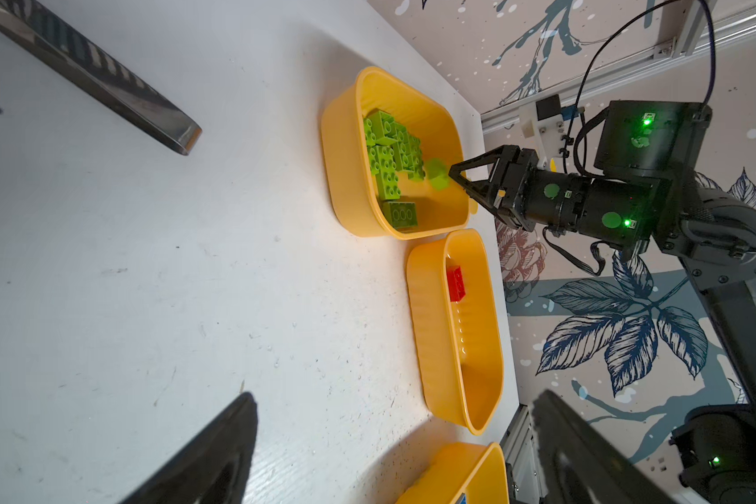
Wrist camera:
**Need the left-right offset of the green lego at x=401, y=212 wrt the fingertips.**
About 1.3 centimeters to the right.

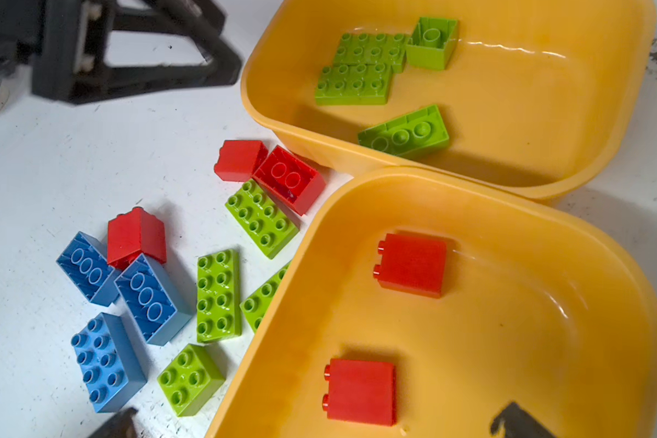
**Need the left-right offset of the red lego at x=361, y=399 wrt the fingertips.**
About 2.5 centimeters to the right.

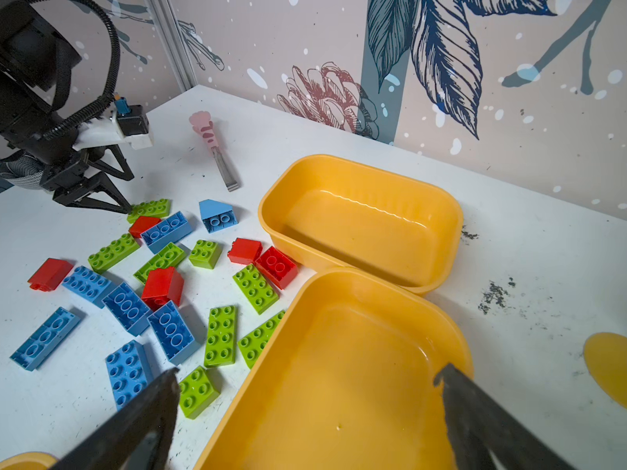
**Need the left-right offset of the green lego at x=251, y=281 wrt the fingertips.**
About 7.6 centimeters to the left.

